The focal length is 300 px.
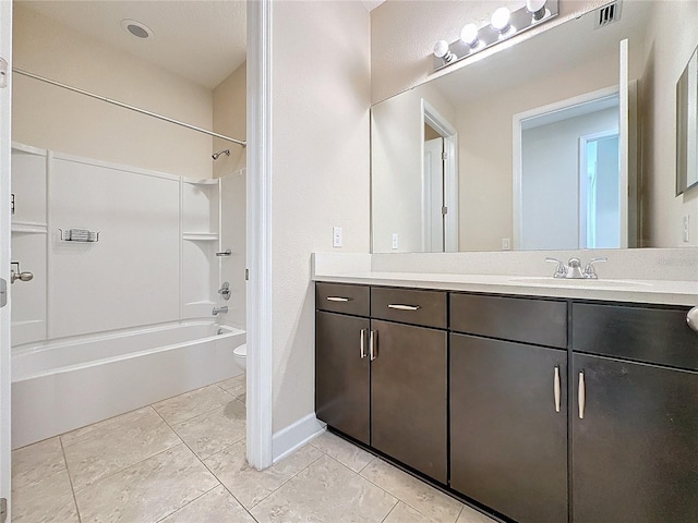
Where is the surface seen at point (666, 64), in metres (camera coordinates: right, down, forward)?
(1.22, -0.76, 1.16)

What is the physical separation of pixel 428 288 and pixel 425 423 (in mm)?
546

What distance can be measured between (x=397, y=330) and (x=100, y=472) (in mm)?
1464

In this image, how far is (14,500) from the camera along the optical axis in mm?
1175

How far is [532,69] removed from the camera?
1.50m

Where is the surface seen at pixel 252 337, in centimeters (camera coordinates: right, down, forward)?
(-45, 35, 140)

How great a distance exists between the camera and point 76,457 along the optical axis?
1.45 m

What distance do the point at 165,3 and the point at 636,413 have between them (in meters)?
3.32

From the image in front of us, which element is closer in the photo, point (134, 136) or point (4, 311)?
point (4, 311)

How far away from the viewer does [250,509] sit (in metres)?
1.15

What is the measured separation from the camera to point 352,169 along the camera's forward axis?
74.4 inches

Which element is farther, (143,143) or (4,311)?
(143,143)

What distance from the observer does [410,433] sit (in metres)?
1.27

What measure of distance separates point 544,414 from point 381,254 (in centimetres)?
125

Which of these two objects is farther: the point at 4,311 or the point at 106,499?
the point at 106,499

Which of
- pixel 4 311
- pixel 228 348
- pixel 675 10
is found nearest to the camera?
pixel 4 311

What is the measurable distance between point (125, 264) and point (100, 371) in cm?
106

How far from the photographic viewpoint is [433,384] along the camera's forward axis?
47.1 inches

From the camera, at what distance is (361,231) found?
1954 mm

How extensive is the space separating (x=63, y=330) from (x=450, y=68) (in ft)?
10.4

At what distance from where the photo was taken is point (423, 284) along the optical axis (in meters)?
1.22

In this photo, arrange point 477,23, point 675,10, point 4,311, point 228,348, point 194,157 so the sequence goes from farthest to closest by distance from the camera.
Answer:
point 194,157 > point 228,348 > point 477,23 > point 675,10 > point 4,311

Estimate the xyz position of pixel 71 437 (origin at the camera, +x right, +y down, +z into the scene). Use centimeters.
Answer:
(-149, 94, 162)
